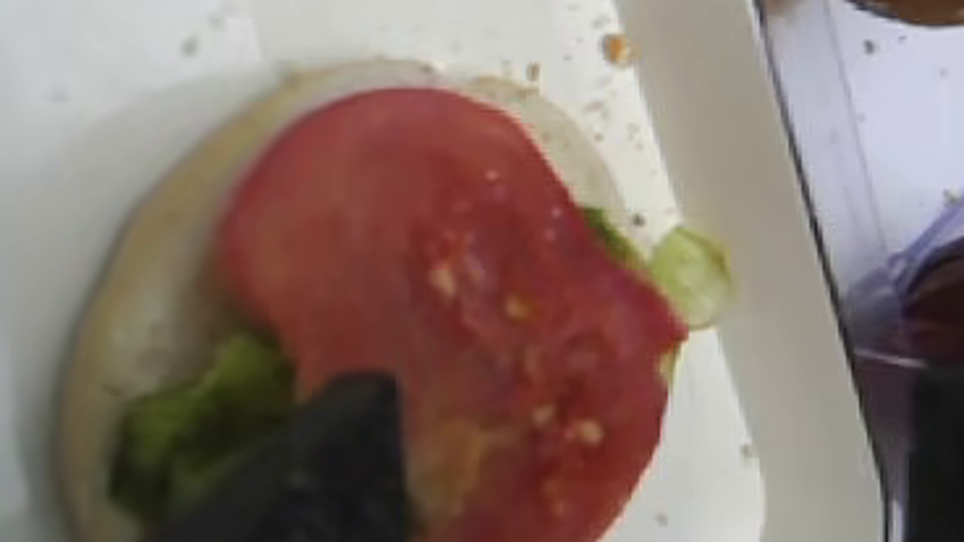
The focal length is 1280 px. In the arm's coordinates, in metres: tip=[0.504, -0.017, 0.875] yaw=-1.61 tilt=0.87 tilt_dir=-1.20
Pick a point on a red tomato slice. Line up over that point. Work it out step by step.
Red tomato slice: pixel (441, 310)
Where the gripper would land: (343, 381)
Gap right in the picture: about 0.014 m
Gap up in the picture: about 0.007 m
Picture right, in the arm's axes = (cos(yaw), sin(yaw)) = (cos(-1.61), sin(-1.61)) = (-0.039, -0.999)
Picture up, in the arm's axes = (-sin(yaw), cos(yaw)) = (0.999, -0.039)
Move = gap right * picture right + gap up * picture up = 0.014 * (-0.039, -0.999) + 0.007 * (0.999, -0.039) = (0.006, -0.014) m
Target = tip + move = (0.504, -0.017) + (0.006, -0.014) = (0.510, -0.031) m
Distance to move = sqrt(0.006^2 + (-0.014)^2) = 0.015 m
Lined up to begin with (within 0.02 m)? 0.015 < 0.02, so yes
